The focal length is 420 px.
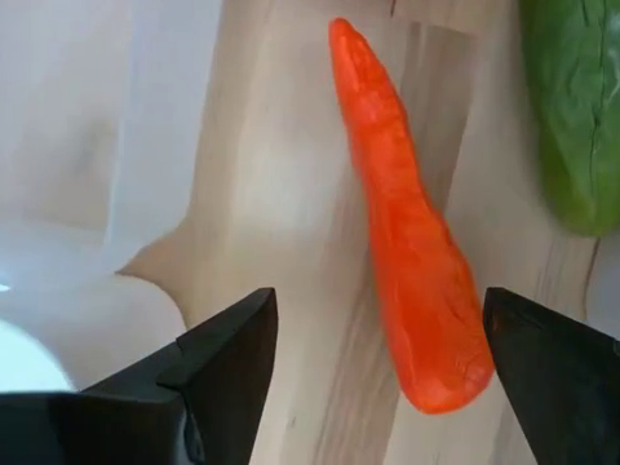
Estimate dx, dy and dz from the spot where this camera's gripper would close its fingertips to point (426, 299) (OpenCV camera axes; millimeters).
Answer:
(20, 2, 28)

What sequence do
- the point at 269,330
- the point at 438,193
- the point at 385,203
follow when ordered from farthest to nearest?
the point at 438,193 → the point at 385,203 → the point at 269,330

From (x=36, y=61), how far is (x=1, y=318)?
0.125 m

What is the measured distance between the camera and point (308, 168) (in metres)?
0.170

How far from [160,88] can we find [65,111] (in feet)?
0.133

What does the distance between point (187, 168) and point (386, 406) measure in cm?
12.8

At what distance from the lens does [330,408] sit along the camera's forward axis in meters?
0.175

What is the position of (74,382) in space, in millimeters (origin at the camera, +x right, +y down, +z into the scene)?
(-53, 34, 97)

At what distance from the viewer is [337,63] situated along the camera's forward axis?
0.500 feet

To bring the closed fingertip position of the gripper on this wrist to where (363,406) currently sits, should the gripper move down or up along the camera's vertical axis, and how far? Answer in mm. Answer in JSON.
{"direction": "down", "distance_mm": 53}

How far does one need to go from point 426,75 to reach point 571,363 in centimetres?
12.8

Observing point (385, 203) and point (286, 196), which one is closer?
point (385, 203)

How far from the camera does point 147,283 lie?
17.8cm

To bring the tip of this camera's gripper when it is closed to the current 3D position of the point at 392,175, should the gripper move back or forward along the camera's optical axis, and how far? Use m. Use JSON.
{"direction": "forward", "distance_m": 0.035}

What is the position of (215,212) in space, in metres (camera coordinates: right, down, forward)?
(-0.038, -0.008, 0.175)

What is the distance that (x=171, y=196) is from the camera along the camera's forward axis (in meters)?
0.176

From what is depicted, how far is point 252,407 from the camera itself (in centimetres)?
8.8

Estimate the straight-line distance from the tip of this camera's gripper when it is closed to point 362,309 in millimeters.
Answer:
64

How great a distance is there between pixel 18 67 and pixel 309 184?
0.127m

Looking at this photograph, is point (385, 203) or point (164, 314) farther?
point (164, 314)

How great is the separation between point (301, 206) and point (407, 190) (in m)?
0.047

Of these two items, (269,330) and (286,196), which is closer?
(269,330)

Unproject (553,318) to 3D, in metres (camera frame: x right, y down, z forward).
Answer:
(0.050, 0.018, 0.081)

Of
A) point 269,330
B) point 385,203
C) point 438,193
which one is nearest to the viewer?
point 269,330

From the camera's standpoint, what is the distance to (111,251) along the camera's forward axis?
17.9cm

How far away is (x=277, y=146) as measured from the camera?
17.1cm

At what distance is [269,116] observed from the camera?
170mm
